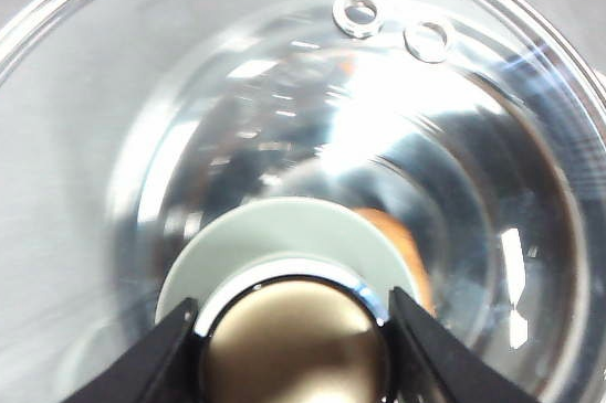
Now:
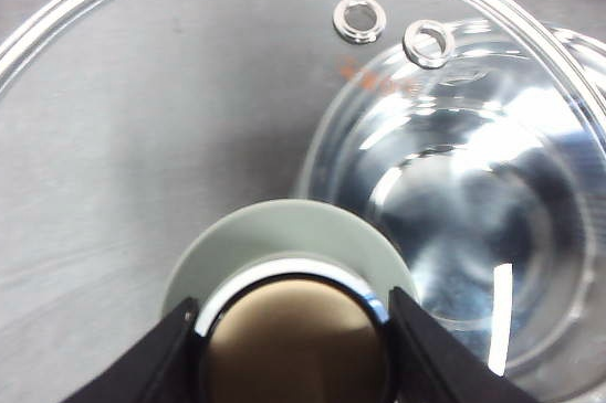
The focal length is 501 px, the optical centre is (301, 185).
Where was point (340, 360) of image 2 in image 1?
moved
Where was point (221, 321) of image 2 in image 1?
moved
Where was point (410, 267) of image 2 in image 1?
hidden
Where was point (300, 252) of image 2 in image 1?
moved
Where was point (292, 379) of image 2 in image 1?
moved
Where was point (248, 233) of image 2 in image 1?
moved
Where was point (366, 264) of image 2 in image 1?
moved
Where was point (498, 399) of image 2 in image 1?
on the gripper
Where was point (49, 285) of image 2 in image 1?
out of view
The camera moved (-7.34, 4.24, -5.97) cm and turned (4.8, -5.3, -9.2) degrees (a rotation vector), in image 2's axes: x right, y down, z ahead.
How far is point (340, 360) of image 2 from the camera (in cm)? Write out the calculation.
Same point in image 1: it moved, so can't triangulate
Estimated depth ≈ 10.3 cm
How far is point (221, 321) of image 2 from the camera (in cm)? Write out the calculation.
Same point in image 1: it moved, so can't triangulate
Estimated depth ≈ 10.3 cm
